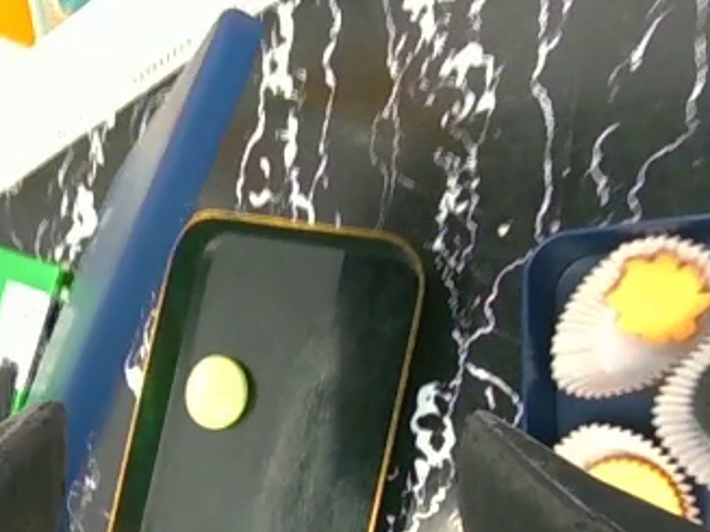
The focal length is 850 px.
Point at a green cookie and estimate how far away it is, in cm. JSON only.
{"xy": [216, 394], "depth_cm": 52.7}
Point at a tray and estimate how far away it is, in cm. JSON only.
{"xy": [298, 333], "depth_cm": 51.3}
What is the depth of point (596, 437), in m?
0.387
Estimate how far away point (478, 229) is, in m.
0.459
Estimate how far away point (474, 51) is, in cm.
47.6
